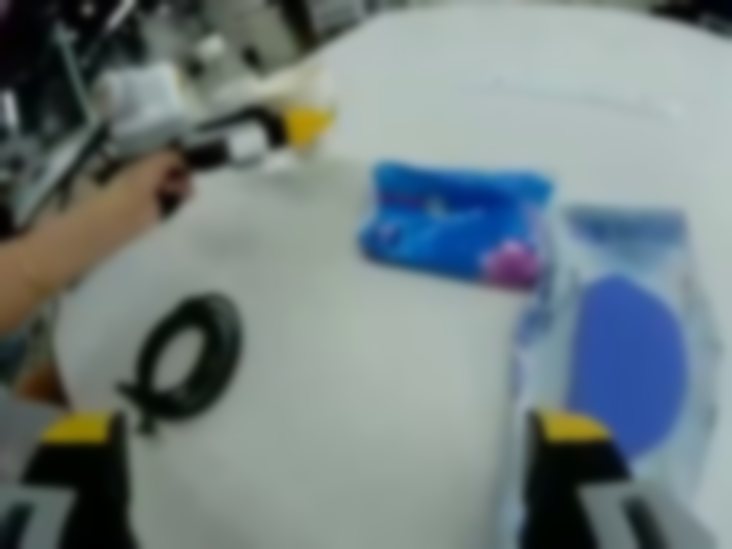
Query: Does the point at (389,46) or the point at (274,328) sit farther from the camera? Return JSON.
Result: {"value": "point at (389,46)"}
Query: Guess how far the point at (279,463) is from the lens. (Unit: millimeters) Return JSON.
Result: {"value_mm": 180}
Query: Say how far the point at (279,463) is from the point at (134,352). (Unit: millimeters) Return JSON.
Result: {"value_mm": 193}
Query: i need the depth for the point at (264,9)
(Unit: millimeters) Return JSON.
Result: {"value_mm": 3466}
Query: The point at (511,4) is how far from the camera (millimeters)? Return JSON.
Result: {"value_mm": 664}
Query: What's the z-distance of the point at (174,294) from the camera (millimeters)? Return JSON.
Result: {"value_mm": 309}
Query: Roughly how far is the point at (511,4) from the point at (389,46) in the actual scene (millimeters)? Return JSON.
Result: {"value_mm": 417}
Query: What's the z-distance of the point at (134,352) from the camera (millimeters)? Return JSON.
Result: {"value_mm": 273}
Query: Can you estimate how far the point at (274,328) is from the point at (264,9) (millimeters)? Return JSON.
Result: {"value_mm": 4850}
